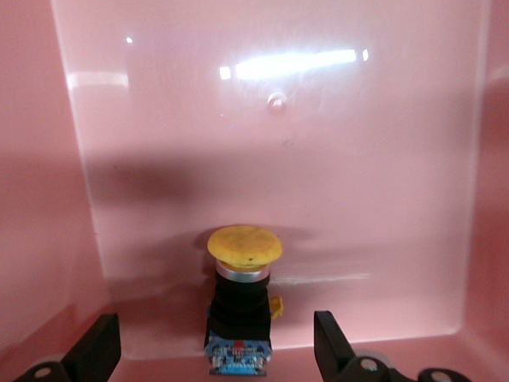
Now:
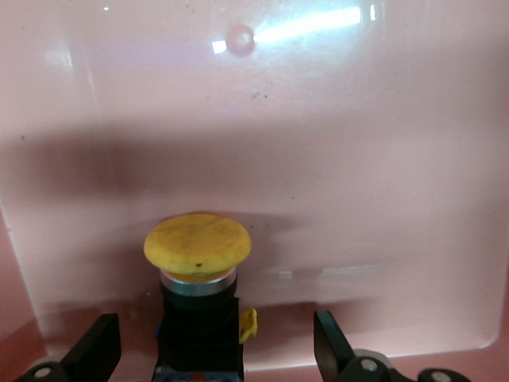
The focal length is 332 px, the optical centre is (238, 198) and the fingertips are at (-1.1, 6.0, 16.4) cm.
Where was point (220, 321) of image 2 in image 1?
[256, 303]
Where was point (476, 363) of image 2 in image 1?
[445, 346]
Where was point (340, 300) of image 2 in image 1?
[343, 294]
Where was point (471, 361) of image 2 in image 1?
[442, 344]
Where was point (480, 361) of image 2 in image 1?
[449, 344]
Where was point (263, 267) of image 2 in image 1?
[287, 266]
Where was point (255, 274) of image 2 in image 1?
[282, 271]
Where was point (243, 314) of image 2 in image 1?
[272, 300]
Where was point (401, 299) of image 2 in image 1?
[388, 295]
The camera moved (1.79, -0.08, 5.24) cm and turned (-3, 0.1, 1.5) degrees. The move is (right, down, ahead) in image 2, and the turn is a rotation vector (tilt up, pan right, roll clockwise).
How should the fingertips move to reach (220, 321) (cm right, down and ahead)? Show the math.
Match in image 1: (256, 303)
Lens distortion: small
With the camera's turn undone = (256, 303) rotated by (3, -0.1, -1.5) degrees = (258, 284)
Parallax in x = 258 - 220 = 38 px
Pixels from centre = 258 - 238 = 20 px
Depth = (focal length × move right - pixels from centre × move ahead) / parallax = (332 × 1.79 - 20 × 5.24) / 38 = (594.28 - 104.8) / 38 = 489.48 / 38 = 12.9 cm
Right of the camera = (x - centre x) × depth / focal length = (220 - 238) × 12.9 / 332 = -0.7 cm
Down from the camera = (y - centre y) × depth / focal length = (321 - 198) × 12.9 / 332 = 4.8 cm
Offset = (right, down, depth) - fingertips = (-0.7, 4.8, 12.9) - (-1.1, 6.0, 16.4) = (0.4, -1.2, -3.5) cm
Would the fingertips close on that exact spot? maybe
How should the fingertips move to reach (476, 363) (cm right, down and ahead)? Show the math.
Match in image 1: (445, 346)
Lens distortion: small
With the camera's turn undone = (445, 346) rotated by (3, -0.1, -1.5) degrees = (443, 320)
Parallax in y = 320 - 363 = -43 px
Pixels from centre = 320 - 198 = 122 px
Depth = (focal length × move down - pixels from centre × move ahead) / parallax = (332 × (-0.08) - 122 × 5.24) / (-43) = (-26.56 - 639.28) / (-43) = -665.84 / (-43) = 15.5 cm
Right of the camera = (x - centre x) × depth / focal length = (476 - 238) × 15.5 / 332 = 11.1 cm
Down from the camera = (y - centre y) × depth / focal length = (363 - 198) × 15.5 / 332 = 7.7 cm
Offset = (right, down, depth) - fingertips = (11.1, 7.7, 15.5) - (-1.1, 6.0, 16.4) = (12.2, 1.7, -0.9) cm
Would the fingertips close on that exact spot? no
